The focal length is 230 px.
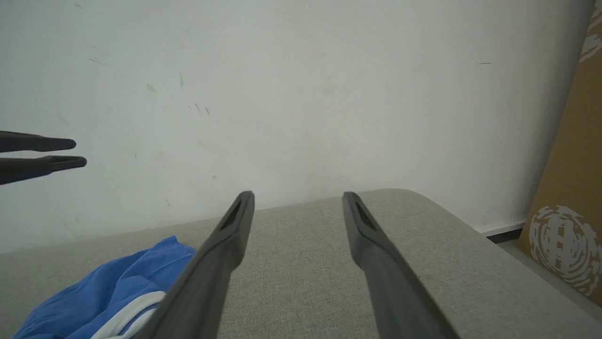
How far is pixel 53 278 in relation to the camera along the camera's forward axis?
0.32 metres

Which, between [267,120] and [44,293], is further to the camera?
[267,120]

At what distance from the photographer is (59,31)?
0.39 metres

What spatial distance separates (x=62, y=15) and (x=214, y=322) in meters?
0.60

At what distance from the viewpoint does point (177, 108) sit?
1.562 ft

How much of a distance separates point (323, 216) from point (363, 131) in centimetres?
25.0

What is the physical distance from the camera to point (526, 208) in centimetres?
72.3

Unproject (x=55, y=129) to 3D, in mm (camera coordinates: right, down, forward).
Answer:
(-507, -84, 459)

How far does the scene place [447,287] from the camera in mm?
252

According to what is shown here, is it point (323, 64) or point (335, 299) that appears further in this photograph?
point (323, 64)

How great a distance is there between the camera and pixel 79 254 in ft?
1.25

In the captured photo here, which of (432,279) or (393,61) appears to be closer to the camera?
(432,279)

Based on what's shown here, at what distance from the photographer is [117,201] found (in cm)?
54.2

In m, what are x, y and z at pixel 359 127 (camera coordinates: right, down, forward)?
(0.142, -0.099, 0.546)

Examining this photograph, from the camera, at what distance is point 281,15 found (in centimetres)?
43.2

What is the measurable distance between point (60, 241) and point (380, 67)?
88.2cm

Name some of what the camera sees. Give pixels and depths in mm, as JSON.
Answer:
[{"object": "scuffed white wall", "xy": [301, 93], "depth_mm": 497}]

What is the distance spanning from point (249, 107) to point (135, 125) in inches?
9.48
